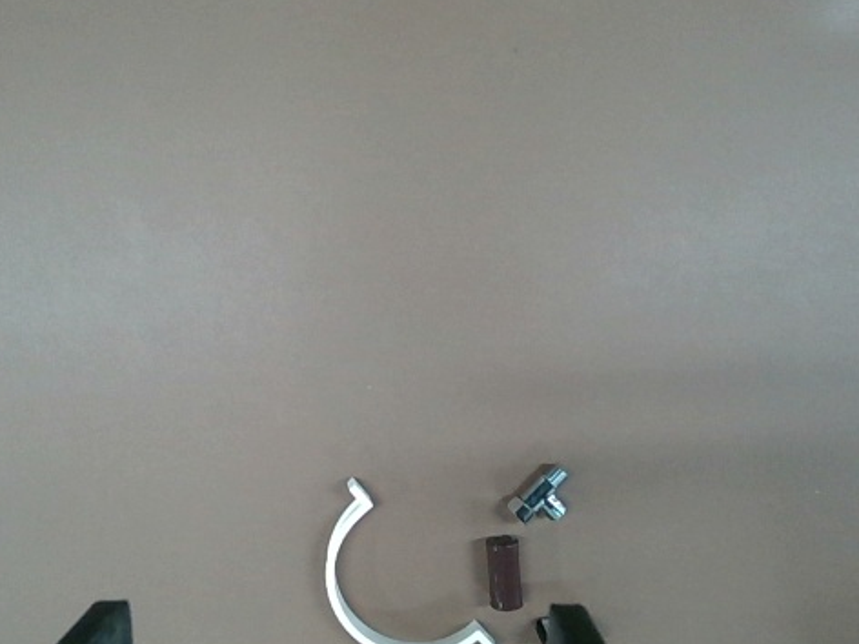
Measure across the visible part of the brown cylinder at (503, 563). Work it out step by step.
True size ≈ 6.7 cm
Edge pixels: (501, 535), (507, 609)
Apparent size = √((507 − 501)² + (609 − 535)²) = 74 px
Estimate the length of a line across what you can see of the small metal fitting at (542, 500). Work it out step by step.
True size ≈ 5.9 cm
Edge pixels: (521, 521), (569, 474)
Apparent size = √((569 − 521)² + (521 − 474)²) = 67 px
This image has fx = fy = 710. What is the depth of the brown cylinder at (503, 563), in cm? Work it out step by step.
Depth = focal length × true size ÷ apparent size = 710 × 6.7 ÷ 74 = 64.3 cm
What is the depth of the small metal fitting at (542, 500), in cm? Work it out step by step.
Depth = focal length × true size ÷ apparent size = 710 × 5.9 ÷ 67 = 62.5 cm
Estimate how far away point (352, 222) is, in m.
0.618
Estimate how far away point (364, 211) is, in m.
0.617
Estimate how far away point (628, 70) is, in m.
0.616
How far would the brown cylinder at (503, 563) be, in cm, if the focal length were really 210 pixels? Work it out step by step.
Depth = focal length × true size ÷ apparent size = 210 × 6.7 ÷ 74 = 19.0 cm
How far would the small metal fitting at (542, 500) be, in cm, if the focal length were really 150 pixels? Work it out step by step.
Depth = focal length × true size ÷ apparent size = 150 × 5.9 ÷ 67 = 13.2 cm
